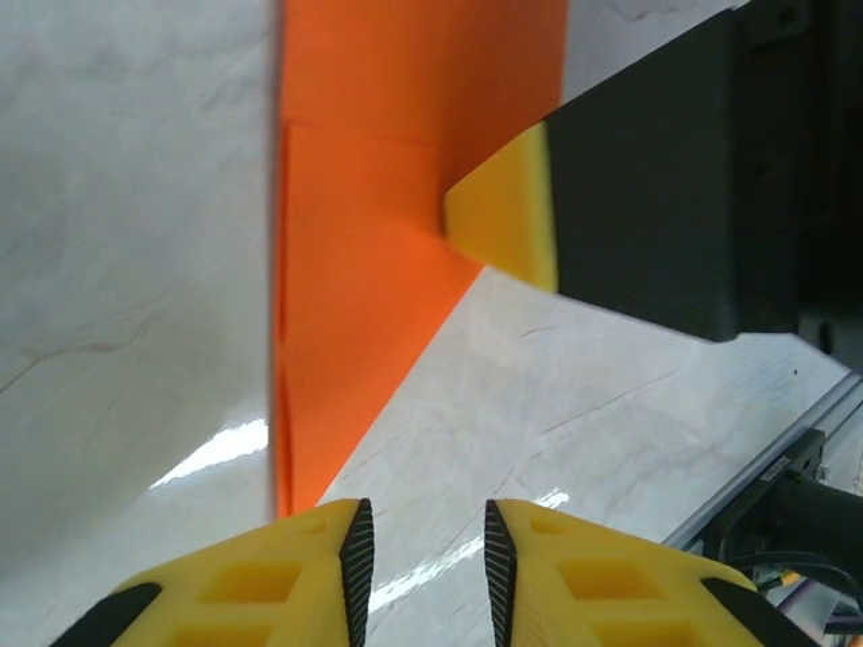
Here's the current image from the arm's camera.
Q: Could you tell me how far to the left or right the orange sheet at (406, 90) is from the fingers? Use a full sentence.
A: The left-right offset of the orange sheet at (406, 90) with respect to the end effector is 0.5 cm to the left.
Q: how far forward along the approach axis is the orange sheet at (406, 90) relative to the finger tips
Use a full sentence.
A: Looking down the gripper's axis, the fingertips are behind the orange sheet at (406, 90) by 7.2 cm.
